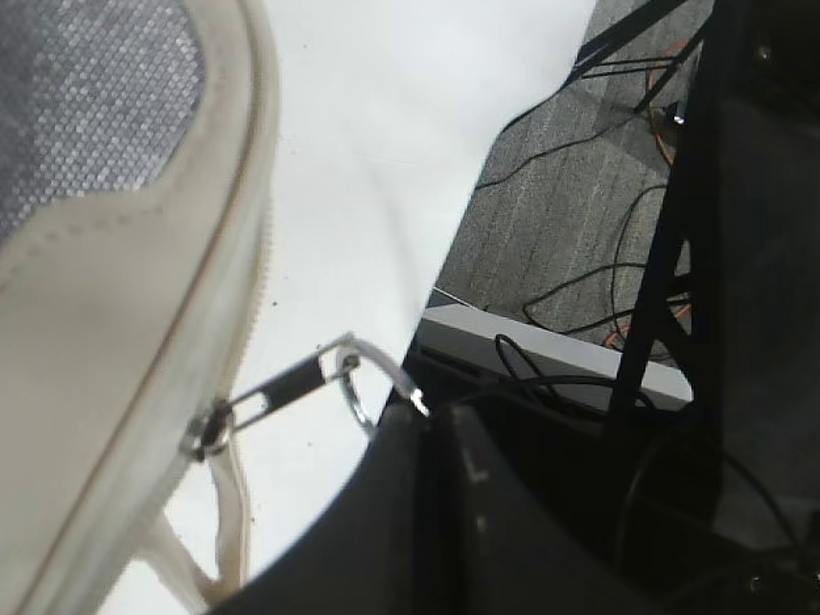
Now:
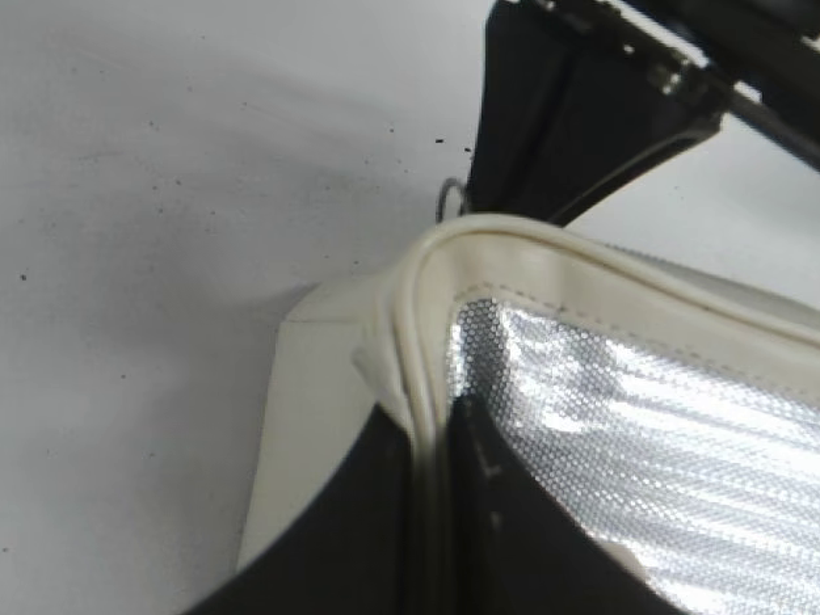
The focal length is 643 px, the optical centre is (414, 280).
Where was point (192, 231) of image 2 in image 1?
out of view
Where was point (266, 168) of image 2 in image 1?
out of view
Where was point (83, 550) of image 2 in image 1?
out of view
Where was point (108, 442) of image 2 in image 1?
out of view
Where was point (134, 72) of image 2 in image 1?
out of view
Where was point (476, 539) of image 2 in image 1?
on the gripper
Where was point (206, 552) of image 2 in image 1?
out of view
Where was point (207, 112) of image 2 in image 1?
out of view
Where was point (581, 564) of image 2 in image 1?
on the gripper
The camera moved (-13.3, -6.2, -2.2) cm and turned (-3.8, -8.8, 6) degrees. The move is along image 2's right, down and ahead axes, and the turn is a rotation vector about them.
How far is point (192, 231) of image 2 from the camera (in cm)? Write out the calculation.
Same point in image 1: out of view, so can't triangulate
Depth ≈ 22.5 cm
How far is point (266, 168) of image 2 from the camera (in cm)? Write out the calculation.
Same point in image 1: out of view, so can't triangulate
Depth ≈ 23.3 cm
